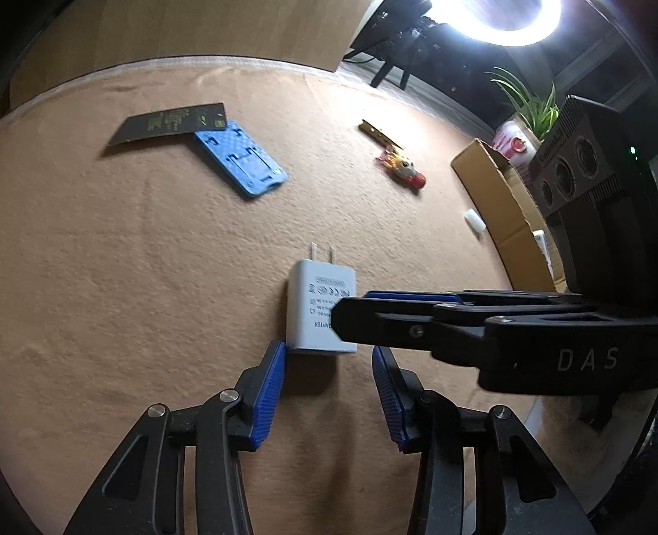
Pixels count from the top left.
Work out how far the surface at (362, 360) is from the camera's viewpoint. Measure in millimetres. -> 149 mm
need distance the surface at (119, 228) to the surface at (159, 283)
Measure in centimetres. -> 4.7 cm
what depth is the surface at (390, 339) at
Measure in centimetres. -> 8.9 cm
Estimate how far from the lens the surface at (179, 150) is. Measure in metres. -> 0.145 m
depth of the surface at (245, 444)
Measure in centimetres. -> 6.4 cm
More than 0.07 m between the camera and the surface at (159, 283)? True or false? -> true
